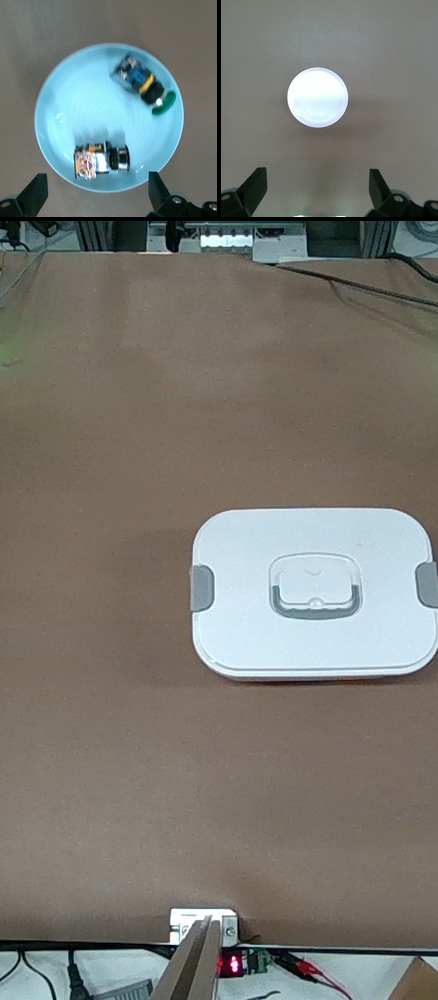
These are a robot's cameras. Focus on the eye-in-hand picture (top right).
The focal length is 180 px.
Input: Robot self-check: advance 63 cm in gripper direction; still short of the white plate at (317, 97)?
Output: no
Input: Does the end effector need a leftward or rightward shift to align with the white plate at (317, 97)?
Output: left
